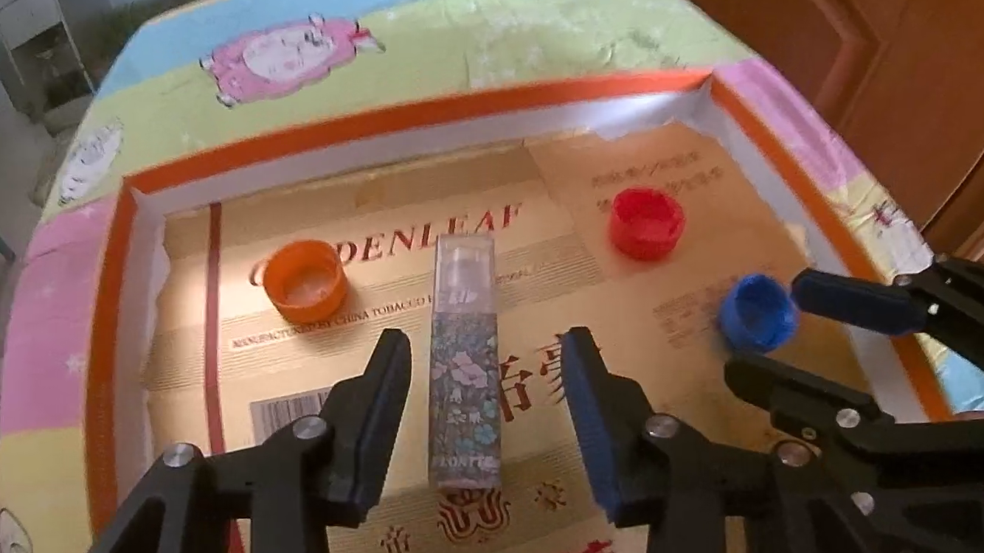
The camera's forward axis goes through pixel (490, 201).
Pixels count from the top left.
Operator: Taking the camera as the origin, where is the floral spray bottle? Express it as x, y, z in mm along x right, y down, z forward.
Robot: (-7, 40, 123)
